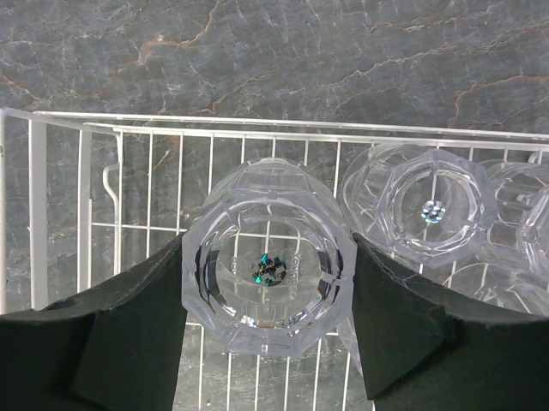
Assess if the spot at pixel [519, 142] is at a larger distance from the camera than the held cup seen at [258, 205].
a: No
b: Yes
b
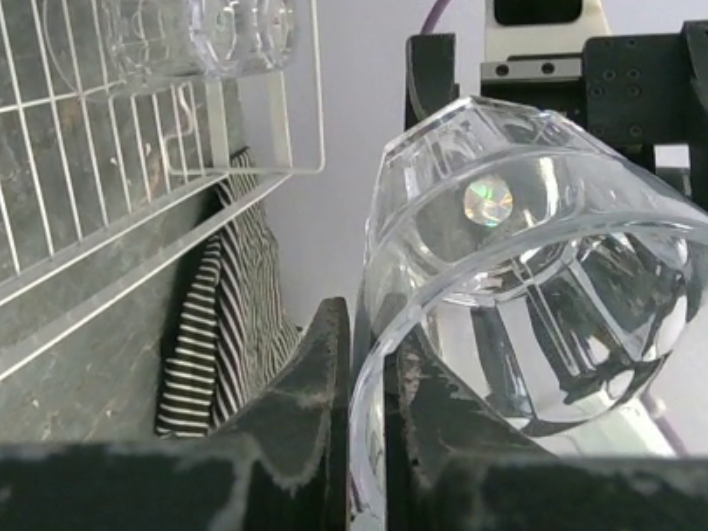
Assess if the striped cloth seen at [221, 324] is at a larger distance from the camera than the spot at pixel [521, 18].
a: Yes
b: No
a
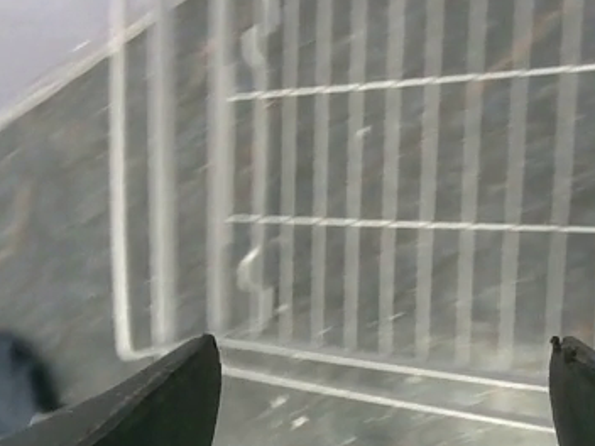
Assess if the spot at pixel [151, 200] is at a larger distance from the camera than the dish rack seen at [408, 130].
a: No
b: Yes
b
